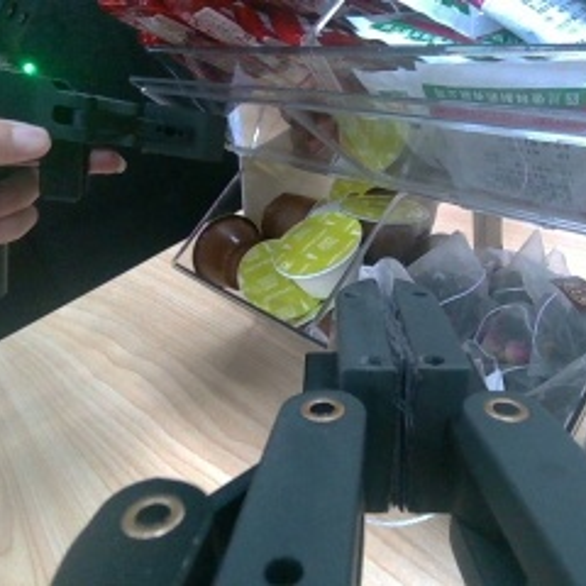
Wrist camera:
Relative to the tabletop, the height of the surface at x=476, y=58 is 7.7 inches.
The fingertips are 6.6 inches off the tabletop.
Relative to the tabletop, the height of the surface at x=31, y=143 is 7.3 inches.
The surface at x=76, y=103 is 7.7 inches above the tabletop.
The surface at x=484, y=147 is 6.3 inches above the tabletop.
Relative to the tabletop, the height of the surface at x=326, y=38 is 7.9 inches.
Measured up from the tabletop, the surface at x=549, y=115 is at 7.1 inches.
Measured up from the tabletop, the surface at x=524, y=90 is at 7.3 inches.
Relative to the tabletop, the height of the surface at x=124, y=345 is 0.0 inches.
